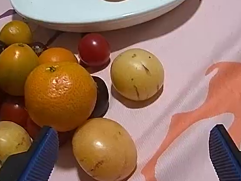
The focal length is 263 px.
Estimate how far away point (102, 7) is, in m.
0.30
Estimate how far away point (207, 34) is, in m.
0.26
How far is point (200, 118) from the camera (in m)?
0.18
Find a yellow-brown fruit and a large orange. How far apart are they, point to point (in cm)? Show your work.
Yellow-brown fruit: at (104, 149), depth ≈ 14.2 cm
Large orange: at (60, 90), depth ≈ 14.5 cm
Offset in the image plane ≈ 4.2 cm
Depth offset = 14.5 − 14.2 = 0.3 cm
Distance = √(offset in the image plane² + depth offset²) = √(4.2² + 0.3²) = 4.2 cm
